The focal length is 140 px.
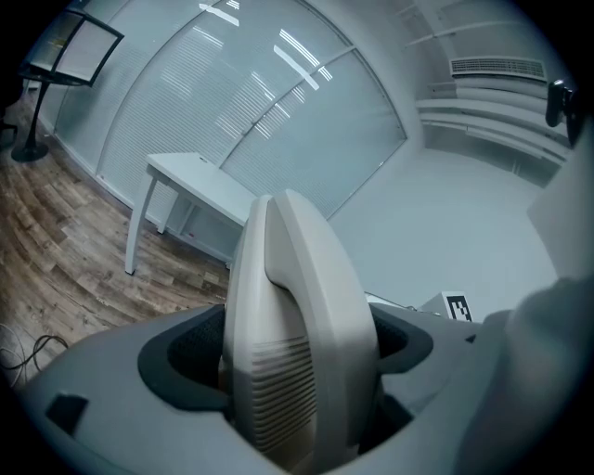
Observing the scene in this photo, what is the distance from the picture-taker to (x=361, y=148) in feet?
3.76

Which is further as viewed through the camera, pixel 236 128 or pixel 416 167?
pixel 416 167

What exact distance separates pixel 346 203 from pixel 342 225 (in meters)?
0.26

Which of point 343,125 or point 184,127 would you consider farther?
point 343,125

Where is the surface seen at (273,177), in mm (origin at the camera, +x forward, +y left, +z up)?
(1102, 202, 492)

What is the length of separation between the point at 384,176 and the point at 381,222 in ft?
1.80

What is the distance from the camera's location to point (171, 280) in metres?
0.77

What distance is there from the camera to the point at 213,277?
109.8cm

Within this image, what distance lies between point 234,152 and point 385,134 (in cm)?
146.2

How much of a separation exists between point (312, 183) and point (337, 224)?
0.50 m

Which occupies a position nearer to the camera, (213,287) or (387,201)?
(213,287)

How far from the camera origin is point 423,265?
795 millimetres

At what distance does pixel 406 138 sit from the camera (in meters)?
1.17

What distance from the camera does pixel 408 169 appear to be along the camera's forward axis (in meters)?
1.12

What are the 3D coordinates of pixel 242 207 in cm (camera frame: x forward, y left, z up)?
(72.0, 29.7, 16.0)

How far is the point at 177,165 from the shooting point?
46.4 cm

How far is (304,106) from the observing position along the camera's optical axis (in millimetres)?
858

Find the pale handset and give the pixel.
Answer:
(298,315)
